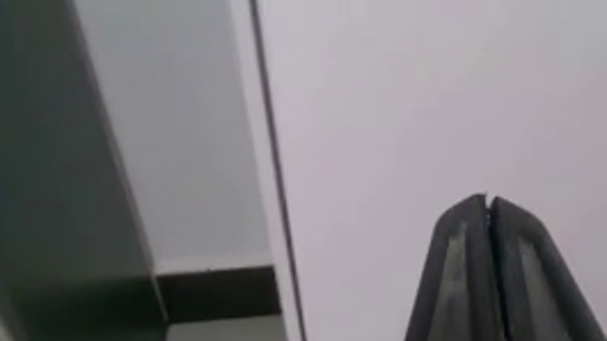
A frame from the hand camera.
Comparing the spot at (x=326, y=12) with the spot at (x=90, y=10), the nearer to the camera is the spot at (x=326, y=12).
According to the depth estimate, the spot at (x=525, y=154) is 15.5 inches from the camera.
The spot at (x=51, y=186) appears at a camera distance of 21.7 inches.
